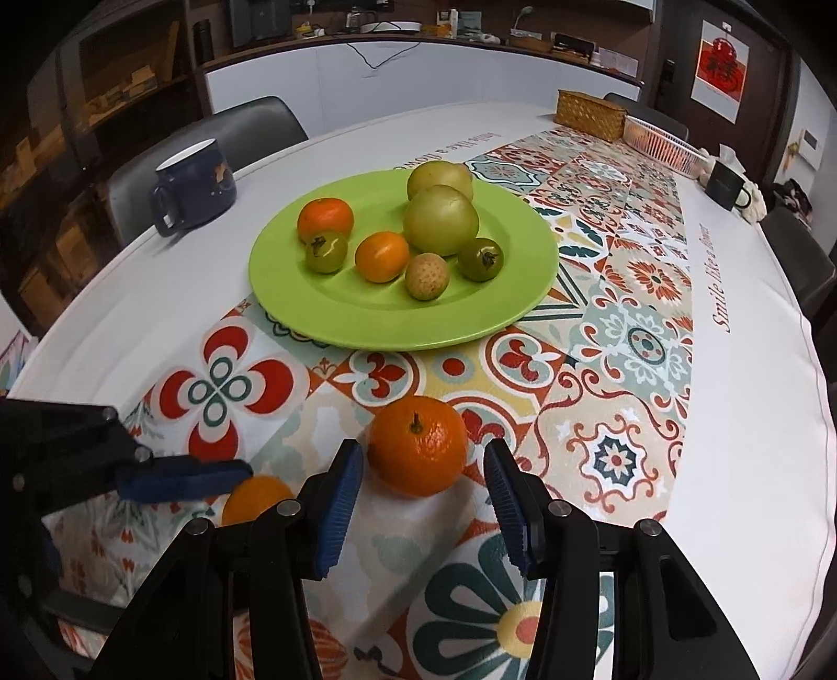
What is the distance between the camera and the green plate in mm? About 164 mm from the camera.
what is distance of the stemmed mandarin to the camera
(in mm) The camera is 111 mm from the stemmed mandarin.
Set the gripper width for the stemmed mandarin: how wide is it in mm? roughly 38 mm
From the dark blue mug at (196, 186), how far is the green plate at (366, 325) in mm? approx 274 mm
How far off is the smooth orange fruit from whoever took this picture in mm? I'd estimate 101 mm.
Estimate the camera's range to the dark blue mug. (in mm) 238 mm from the camera.
